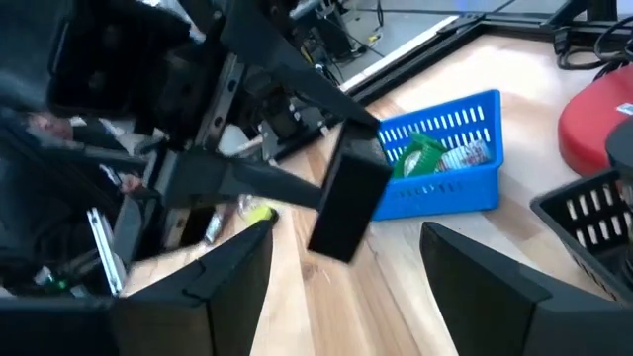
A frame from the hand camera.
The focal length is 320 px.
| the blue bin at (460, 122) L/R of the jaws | right |
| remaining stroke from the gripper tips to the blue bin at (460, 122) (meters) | 0.230 |
